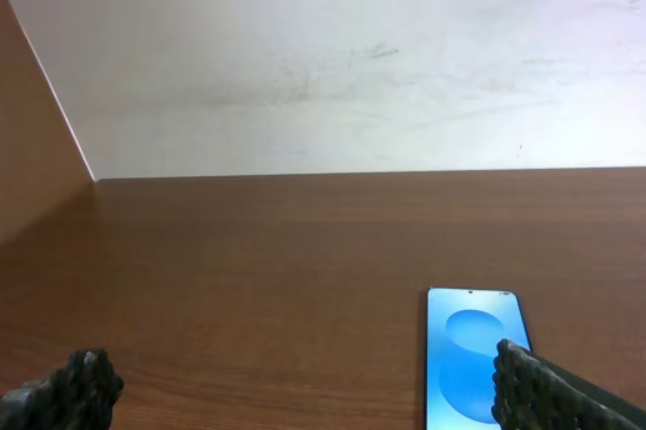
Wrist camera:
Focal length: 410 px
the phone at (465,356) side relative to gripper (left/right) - Right
